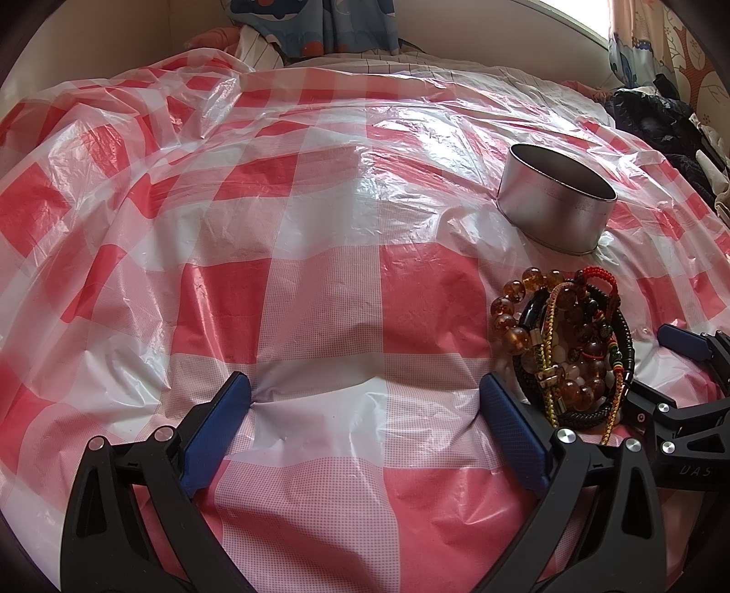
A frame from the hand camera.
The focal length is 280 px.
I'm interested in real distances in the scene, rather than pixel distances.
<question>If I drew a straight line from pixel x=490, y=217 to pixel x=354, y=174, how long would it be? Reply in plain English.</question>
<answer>Pixel x=490, y=217 and pixel x=354, y=174 sit about 9.4 cm from each other.</answer>
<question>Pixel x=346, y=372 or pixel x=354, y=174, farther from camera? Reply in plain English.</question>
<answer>Comparing pixel x=354, y=174 and pixel x=346, y=372, the more distant object is pixel x=354, y=174.</answer>
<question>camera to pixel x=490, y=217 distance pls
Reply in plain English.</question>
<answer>As far as I can tell, pixel x=490, y=217 is 17.0 cm from the camera.</answer>
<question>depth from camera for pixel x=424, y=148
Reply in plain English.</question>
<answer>The range from the camera to pixel x=424, y=148 is 23.5 cm.</answer>
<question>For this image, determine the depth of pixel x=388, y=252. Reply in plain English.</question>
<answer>Relative to the camera, pixel x=388, y=252 sits at a depth of 13.4 cm.</answer>
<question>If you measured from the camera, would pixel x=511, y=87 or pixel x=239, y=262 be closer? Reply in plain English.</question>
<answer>When pixel x=511, y=87 and pixel x=239, y=262 are compared by distance to the camera, the closer is pixel x=239, y=262.</answer>
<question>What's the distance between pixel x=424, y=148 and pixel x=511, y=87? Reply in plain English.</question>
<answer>Straight-line distance, pixel x=424, y=148 to pixel x=511, y=87: 67.4 cm.</answer>
